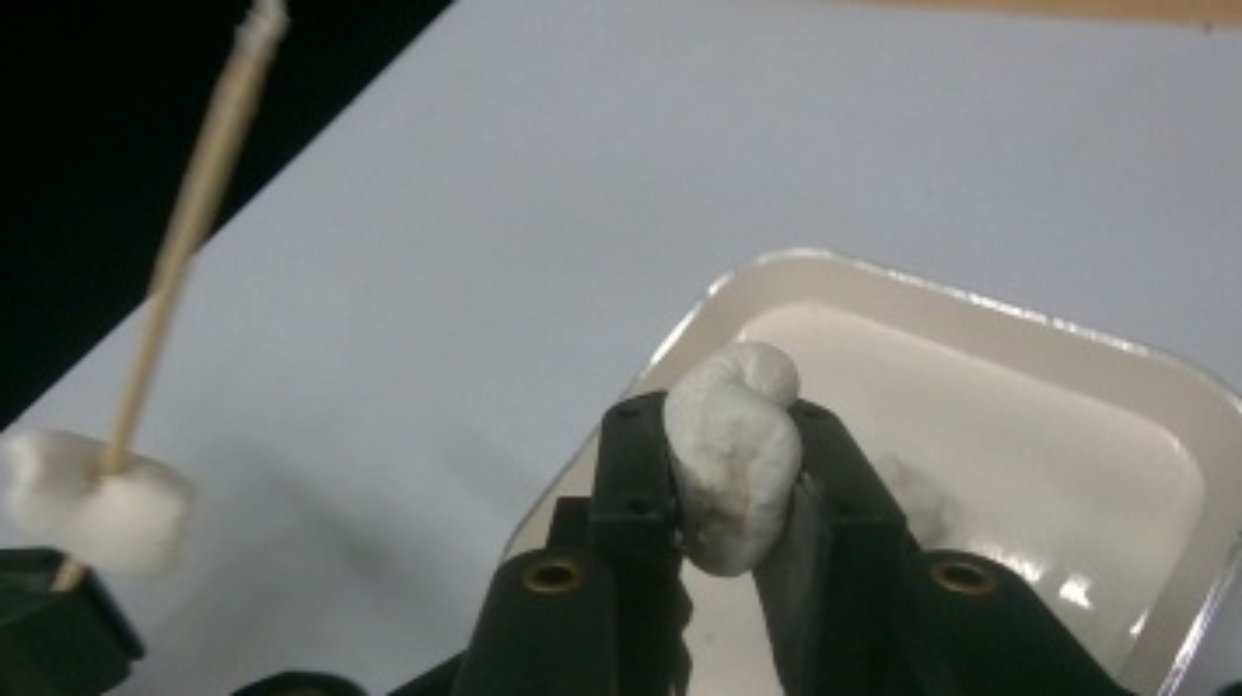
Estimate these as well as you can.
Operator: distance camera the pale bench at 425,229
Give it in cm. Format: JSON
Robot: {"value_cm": 35.3}
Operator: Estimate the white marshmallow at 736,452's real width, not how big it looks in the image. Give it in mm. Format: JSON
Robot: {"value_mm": 15}
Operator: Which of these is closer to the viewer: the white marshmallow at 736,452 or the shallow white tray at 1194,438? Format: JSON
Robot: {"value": "white marshmallow"}
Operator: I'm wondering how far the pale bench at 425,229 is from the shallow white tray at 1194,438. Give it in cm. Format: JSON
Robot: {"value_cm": 30.4}
